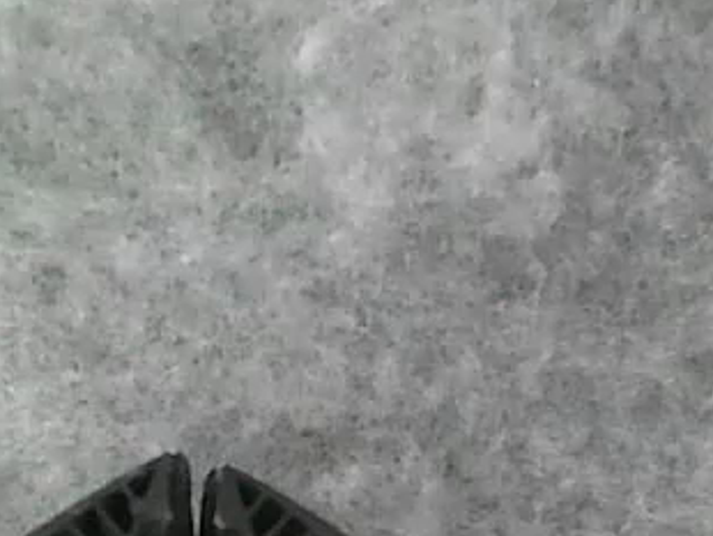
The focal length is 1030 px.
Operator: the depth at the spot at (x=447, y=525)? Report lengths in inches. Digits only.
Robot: 5.4
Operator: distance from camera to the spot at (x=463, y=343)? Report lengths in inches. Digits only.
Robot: 5.6
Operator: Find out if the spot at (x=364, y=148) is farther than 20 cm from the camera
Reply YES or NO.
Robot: NO
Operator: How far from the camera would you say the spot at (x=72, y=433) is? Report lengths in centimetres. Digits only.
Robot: 13.0
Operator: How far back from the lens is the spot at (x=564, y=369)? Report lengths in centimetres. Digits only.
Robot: 14.4
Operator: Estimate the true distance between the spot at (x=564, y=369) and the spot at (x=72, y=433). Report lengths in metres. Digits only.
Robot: 0.067
